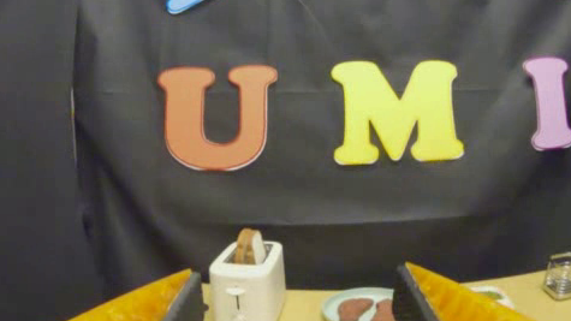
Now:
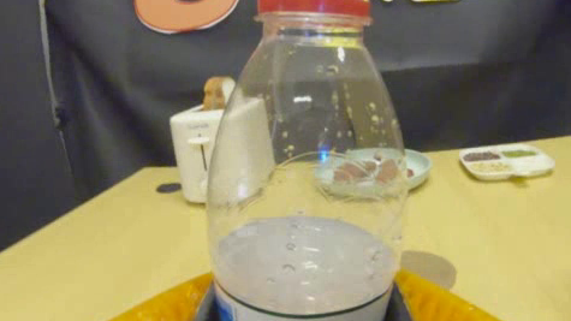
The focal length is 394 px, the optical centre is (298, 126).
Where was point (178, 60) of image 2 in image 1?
[203, 194]
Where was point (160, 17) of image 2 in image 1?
[189, 153]
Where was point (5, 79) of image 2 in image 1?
[37, 187]
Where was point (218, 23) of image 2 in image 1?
[243, 167]
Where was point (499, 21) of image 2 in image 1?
[489, 178]
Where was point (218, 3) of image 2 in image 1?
[244, 148]
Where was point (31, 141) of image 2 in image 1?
[58, 243]
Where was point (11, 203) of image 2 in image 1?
[38, 297]
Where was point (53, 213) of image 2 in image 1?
[73, 306]
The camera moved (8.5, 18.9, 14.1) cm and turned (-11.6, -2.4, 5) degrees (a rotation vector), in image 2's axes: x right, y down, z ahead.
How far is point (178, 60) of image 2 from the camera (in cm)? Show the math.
Match in image 1: (203, 194)
Lens distortion: too large to triangulate
Depth by eye ≈ 88.9 cm
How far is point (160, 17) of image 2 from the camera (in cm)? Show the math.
Match in image 1: (189, 153)
Lens distortion: too large to triangulate
Depth by eye ≈ 87.3 cm
